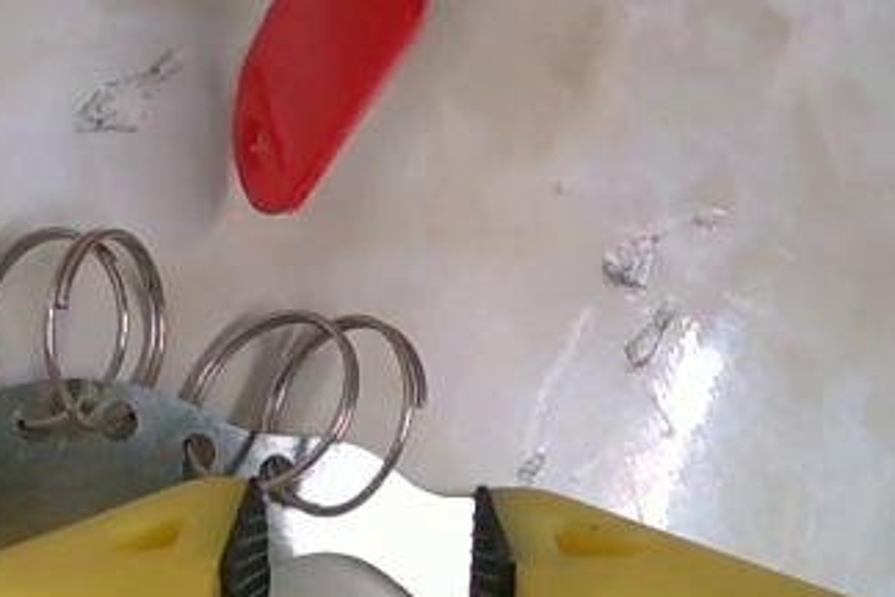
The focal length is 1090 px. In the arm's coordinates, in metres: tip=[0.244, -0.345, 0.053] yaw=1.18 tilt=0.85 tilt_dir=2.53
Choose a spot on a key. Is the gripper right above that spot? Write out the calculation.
Key: pixel (335, 37)
Spot straight below the gripper: (291, 543)
Gap right in the image ~ -0.003 m
Gap up in the image ~ 0.049 m
Image right, in the arm's axes = (cos(yaw), sin(yaw)) = (cos(1.18), sin(1.18)) = (0.381, 0.925)
Image up, in the arm's axes = (-sin(yaw), cos(yaw)) = (-0.925, 0.381)
Move = gap right * image right + gap up * image up = -0.003 * (0.381, 0.925) + 0.049 * (-0.925, 0.381) = (-0.046, 0.016) m
Goal = tip + move = (0.244, -0.345) + (-0.046, 0.016) = (0.198, -0.329) m
Length of the move = sqrt((-0.046)**2 + 0.016**2) = 0.049 m
Lined up (within 0.02 m)? 0.049 >= 0.02, so no
